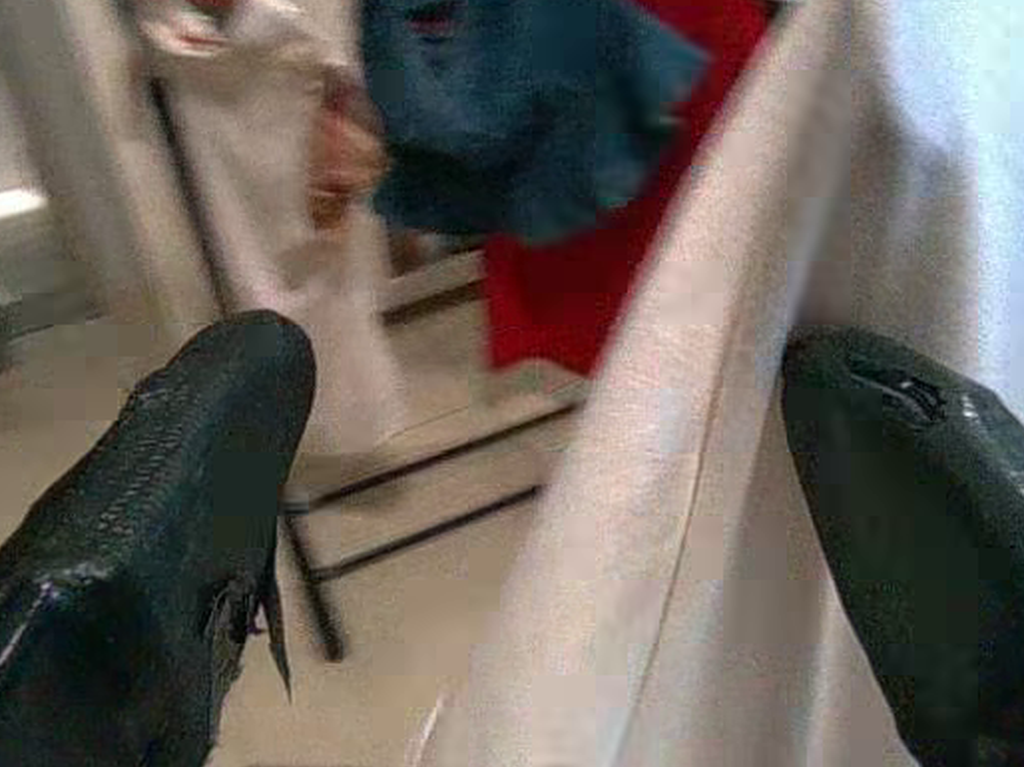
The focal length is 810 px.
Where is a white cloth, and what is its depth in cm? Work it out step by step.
Position in the image: (271, 248)
Edge pixels: (229, 15), (374, 446)
Apparent size = sqrt((374 - 229)^2 + (446 - 15)^2) = 455 px
Real size ≈ 51.5 cm
Distance from the camera = focal length * real size / apparent size = 810 * 51.5 / 455 = 91.7 cm
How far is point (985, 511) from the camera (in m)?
0.067
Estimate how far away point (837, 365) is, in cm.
8.6
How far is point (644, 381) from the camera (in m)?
0.100
